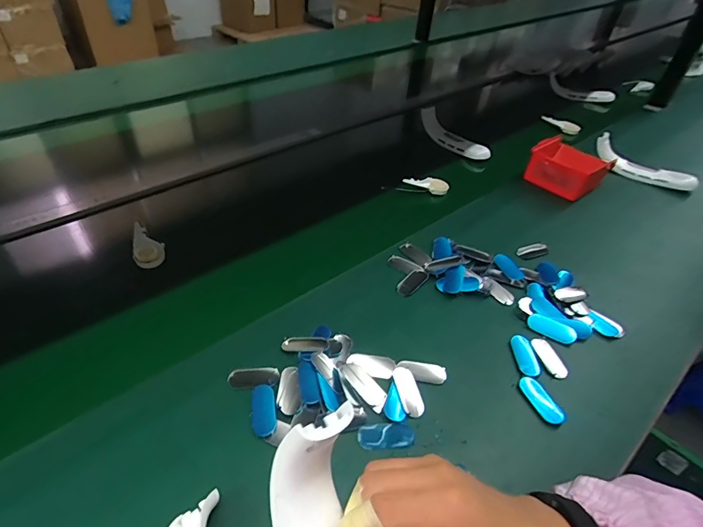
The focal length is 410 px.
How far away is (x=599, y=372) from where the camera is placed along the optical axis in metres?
0.511

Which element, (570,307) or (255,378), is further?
(570,307)

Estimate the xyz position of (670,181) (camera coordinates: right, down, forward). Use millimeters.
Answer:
(606, -156, 817)

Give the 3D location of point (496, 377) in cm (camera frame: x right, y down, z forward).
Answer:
(17.0, 13.5, 49.1)

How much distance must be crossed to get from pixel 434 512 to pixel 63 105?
2386 mm

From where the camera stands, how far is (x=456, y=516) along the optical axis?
22.2cm

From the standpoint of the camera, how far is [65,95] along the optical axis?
186.6 centimetres

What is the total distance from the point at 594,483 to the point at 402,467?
16.7 cm

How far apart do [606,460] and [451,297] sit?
243mm

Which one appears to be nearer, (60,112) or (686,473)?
(686,473)

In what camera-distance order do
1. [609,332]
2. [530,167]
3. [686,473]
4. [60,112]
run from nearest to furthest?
[609,332] → [686,473] → [530,167] → [60,112]

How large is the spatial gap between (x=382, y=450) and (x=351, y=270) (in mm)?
258

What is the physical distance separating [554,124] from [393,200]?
1.686ft

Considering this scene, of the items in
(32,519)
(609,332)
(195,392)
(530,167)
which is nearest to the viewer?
(32,519)

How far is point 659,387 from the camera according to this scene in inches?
19.98

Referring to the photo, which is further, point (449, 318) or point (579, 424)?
point (449, 318)

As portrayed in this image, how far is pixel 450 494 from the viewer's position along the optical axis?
0.228 metres

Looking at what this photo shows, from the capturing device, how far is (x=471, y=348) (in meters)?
0.526

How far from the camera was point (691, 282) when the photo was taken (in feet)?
2.099

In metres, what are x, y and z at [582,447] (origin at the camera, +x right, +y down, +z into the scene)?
(0.236, 0.190, 0.435)

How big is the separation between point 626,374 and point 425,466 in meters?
0.392

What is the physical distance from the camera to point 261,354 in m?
0.486

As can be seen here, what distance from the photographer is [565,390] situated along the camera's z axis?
1.578 ft
